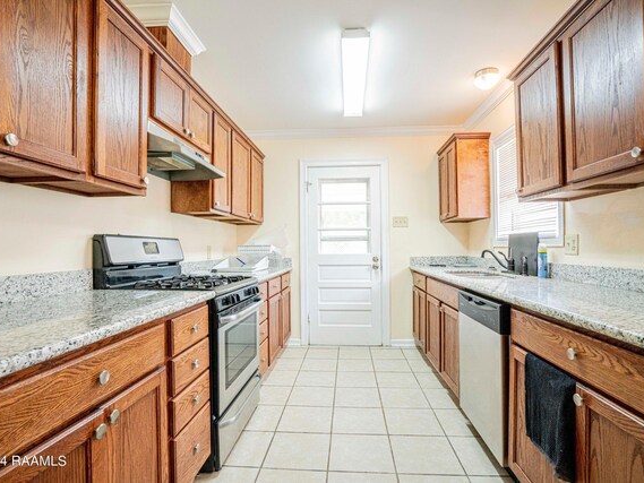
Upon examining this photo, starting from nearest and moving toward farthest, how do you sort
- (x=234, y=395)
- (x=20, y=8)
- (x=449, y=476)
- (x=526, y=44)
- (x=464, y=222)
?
(x=20, y=8) → (x=449, y=476) → (x=234, y=395) → (x=526, y=44) → (x=464, y=222)

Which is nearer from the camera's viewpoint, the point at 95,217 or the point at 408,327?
the point at 95,217

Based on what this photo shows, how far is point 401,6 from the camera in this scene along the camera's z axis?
175 cm

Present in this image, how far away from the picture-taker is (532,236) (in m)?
2.18

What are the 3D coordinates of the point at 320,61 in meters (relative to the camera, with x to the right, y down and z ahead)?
(-0.01, -1.32, 2.29)

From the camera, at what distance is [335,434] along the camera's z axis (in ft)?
6.05

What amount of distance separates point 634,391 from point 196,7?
97.5 inches

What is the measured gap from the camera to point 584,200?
70.6 inches

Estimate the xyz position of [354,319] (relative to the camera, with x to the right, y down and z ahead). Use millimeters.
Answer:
(379, 895, 3565)

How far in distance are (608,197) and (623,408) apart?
4.18 feet

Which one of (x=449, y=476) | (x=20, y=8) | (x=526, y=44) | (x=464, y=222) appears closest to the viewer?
(x=20, y=8)

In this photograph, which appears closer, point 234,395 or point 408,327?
point 234,395

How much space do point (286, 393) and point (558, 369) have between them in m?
1.85

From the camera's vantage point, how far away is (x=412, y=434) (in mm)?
1839

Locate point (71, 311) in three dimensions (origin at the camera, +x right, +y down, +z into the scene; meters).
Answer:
(-0.85, 0.24, 1.08)

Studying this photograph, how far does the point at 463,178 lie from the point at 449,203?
0.92 feet

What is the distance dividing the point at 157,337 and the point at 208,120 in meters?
1.74

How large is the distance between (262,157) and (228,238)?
1.00 meters

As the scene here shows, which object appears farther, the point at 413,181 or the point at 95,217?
the point at 413,181

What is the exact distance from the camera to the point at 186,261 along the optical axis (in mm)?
2570

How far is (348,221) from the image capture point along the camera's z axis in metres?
3.61

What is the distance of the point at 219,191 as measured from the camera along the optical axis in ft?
8.12

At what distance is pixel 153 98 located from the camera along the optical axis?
5.46 feet
